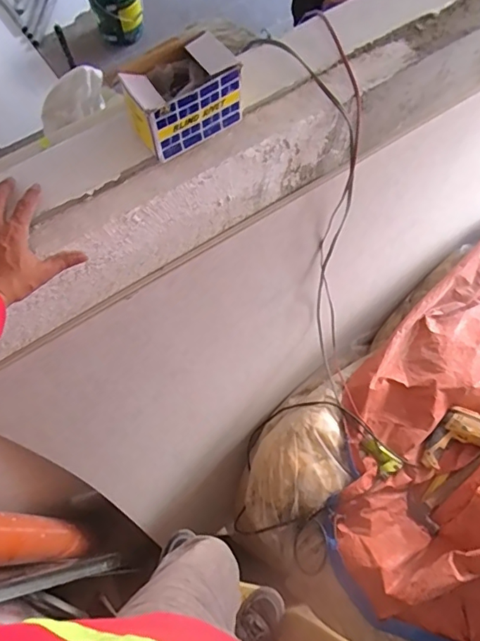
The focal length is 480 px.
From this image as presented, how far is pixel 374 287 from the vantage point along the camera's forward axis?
1.417 meters

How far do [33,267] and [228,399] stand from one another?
83.9cm

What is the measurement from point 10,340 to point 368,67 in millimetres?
671

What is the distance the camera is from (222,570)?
2.606 ft

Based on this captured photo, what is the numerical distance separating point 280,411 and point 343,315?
35.1 centimetres

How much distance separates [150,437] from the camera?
123.6 cm

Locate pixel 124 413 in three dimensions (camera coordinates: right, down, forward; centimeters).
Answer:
(-25.8, 20.9, 108.2)

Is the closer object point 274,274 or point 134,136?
point 134,136

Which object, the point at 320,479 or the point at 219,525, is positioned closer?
the point at 320,479

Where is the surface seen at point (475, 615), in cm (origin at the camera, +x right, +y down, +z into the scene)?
(53.0, 66.3, 108.6)

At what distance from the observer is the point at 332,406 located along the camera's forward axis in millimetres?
1361

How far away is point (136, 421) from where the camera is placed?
44.92 inches

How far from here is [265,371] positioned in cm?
136.9

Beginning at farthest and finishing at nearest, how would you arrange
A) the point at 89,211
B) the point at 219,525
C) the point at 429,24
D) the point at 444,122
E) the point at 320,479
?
the point at 219,525
the point at 320,479
the point at 444,122
the point at 429,24
the point at 89,211

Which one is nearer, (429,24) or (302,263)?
(429,24)

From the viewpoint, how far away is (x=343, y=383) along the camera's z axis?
1.384 m

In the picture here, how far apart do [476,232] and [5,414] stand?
1.459 metres

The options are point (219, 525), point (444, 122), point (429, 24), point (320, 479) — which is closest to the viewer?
point (429, 24)

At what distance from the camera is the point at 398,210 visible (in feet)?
3.710

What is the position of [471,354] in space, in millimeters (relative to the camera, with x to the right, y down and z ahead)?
(633, 93, 1321)

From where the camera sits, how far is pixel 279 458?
132.0 cm

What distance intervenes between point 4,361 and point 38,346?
51mm

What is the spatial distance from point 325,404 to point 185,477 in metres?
0.501
